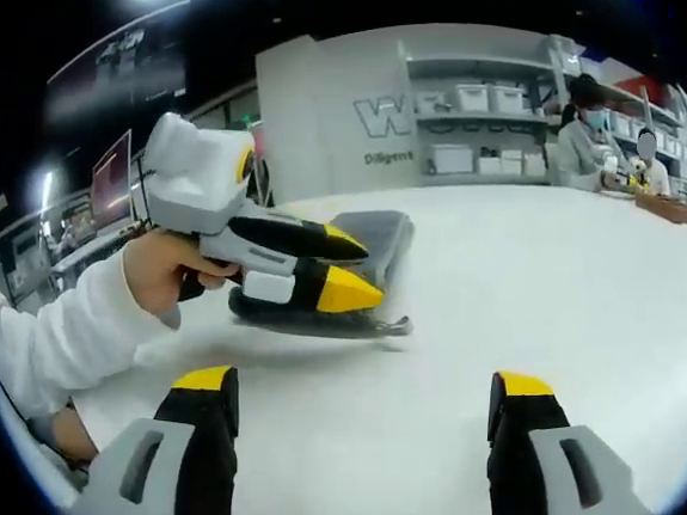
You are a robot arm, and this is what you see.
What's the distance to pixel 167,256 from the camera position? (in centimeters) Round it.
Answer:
Approx. 15 centimeters
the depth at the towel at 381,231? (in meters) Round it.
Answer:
Approx. 0.38 meters
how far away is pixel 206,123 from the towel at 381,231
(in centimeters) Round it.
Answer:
Approx. 435 centimeters
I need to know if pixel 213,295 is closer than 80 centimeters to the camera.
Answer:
Yes
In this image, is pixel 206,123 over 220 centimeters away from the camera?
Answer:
Yes
